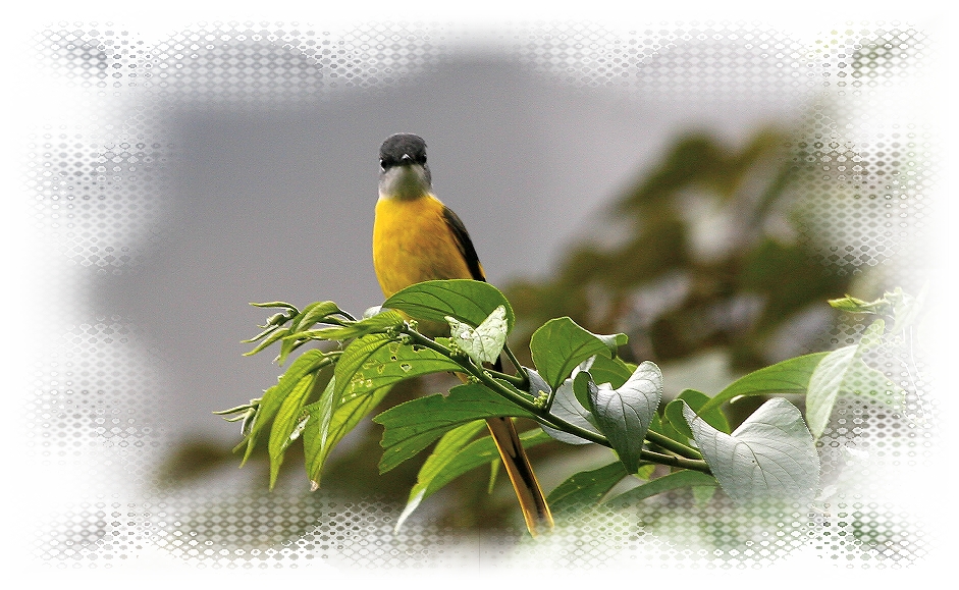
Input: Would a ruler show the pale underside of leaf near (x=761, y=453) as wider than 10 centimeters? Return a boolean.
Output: False
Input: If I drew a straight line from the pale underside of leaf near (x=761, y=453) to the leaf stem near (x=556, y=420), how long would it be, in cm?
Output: About 8.3 centimeters
